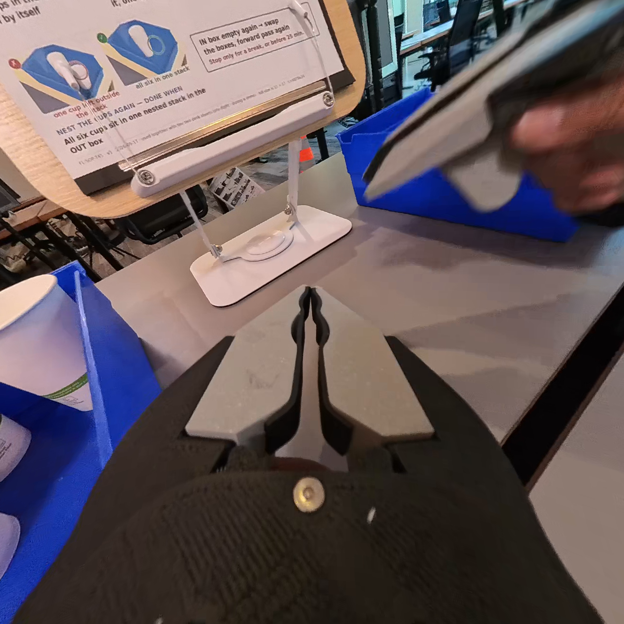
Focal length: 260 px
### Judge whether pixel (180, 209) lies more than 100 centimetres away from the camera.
Yes.

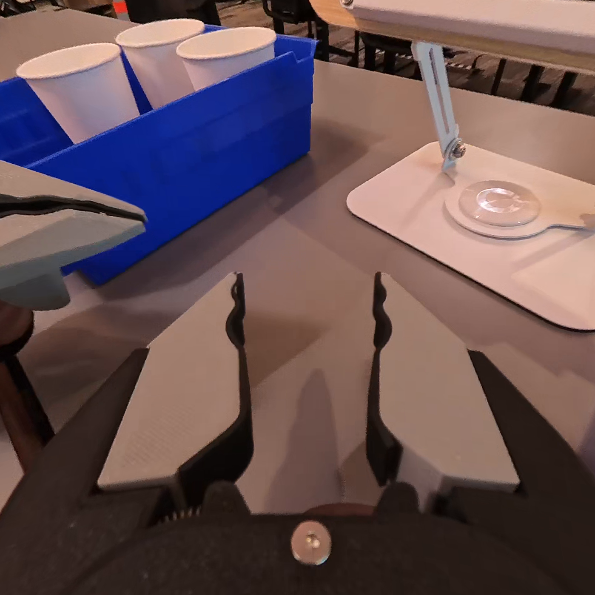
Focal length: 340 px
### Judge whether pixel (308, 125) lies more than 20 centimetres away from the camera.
Yes.

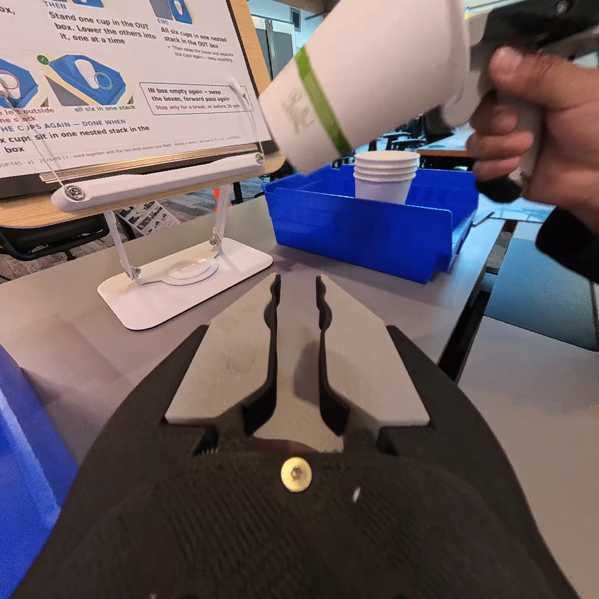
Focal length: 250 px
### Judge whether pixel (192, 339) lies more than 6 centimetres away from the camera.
Yes.

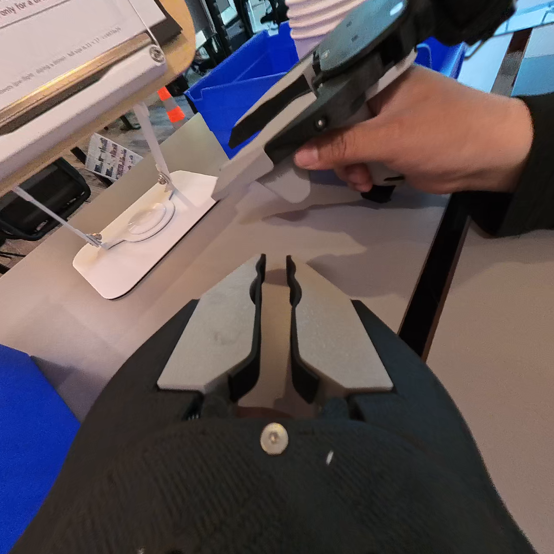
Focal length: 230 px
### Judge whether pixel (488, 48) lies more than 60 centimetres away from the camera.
No.

